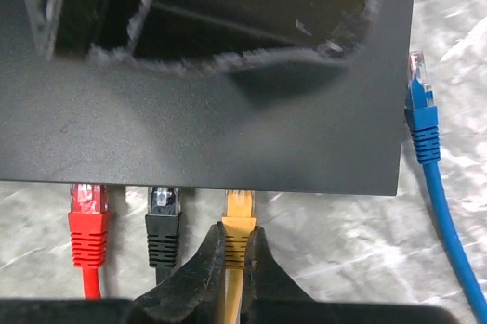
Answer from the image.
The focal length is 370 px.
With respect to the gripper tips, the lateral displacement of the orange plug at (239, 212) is 0.001 m to the right.
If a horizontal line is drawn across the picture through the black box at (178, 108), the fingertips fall below it.
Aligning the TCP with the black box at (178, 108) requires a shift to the left.
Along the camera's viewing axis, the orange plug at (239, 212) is 0.142 m out.
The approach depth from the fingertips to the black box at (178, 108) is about 0.020 m.
